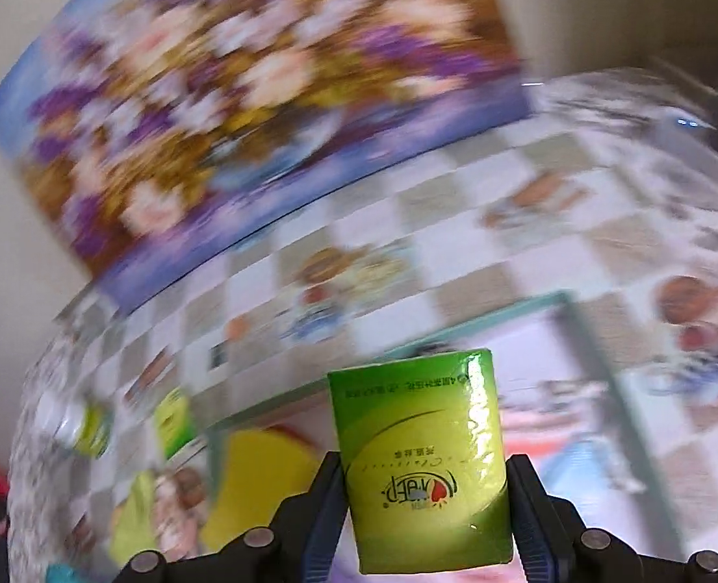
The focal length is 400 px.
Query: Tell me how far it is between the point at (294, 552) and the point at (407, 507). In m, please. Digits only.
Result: 0.037
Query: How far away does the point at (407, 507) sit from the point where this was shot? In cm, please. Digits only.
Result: 9.4
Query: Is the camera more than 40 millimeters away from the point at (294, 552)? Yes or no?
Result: yes
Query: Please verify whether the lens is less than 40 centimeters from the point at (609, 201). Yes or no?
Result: yes
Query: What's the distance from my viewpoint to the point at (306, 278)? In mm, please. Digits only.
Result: 380
